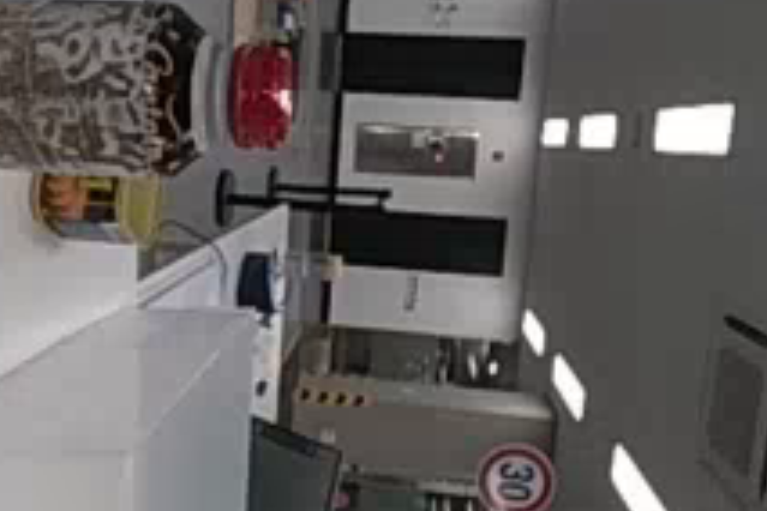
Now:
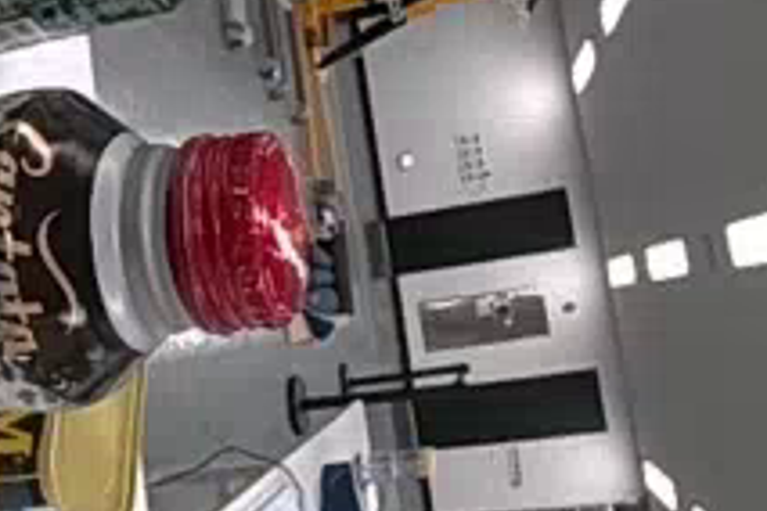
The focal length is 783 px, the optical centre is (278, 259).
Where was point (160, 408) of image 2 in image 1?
hidden
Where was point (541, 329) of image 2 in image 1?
[467, 171]
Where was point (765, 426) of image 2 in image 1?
[635, 296]
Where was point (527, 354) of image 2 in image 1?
[448, 192]
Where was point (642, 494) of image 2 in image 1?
[517, 337]
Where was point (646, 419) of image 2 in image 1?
[538, 273]
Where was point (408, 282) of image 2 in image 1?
[353, 101]
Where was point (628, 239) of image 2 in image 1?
[570, 103]
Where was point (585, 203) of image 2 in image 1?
[540, 59]
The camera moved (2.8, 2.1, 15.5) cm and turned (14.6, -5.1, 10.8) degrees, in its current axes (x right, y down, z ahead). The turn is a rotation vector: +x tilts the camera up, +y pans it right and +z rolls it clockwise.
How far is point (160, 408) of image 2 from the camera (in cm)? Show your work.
In image 1: hidden, so can't triangulate
Depth ≈ 284.3 cm
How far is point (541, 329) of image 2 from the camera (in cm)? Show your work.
In image 1: (467, 171)
Lens distortion: small
With the camera's turn undone = (467, 171) rotated by (-14.6, 5.1, -10.8) degrees = (541, 329)
Parallax in x = 541 − 541 = 0 px, too small to triangulate
Depth ≈ 1002.1 cm
